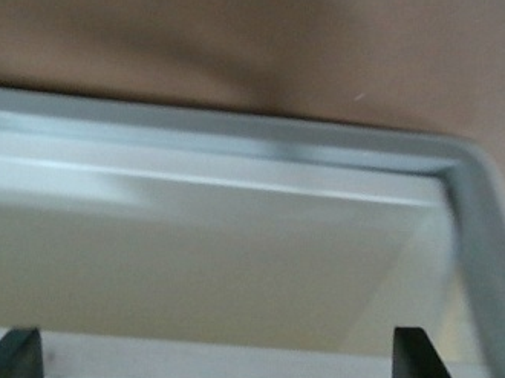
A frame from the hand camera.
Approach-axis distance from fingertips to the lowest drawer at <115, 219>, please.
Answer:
Looking down the gripper's axis, the fingertips are behind the lowest drawer at <115, 219> by 50 mm.
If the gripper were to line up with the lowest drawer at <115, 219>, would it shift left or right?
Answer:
To reach the lowest drawer at <115, 219>, the hand has to go left.
